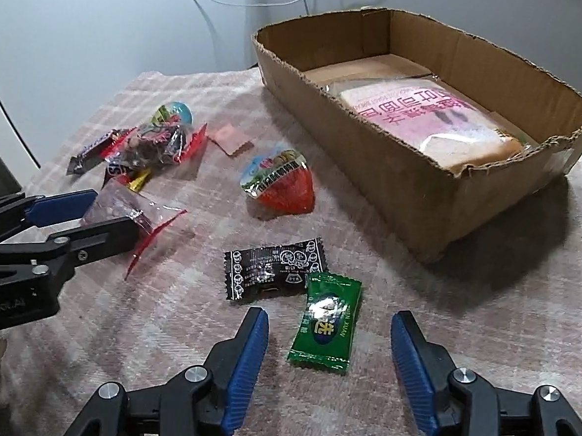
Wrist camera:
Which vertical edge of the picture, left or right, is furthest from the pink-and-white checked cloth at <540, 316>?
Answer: left
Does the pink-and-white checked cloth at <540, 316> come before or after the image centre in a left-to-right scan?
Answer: after
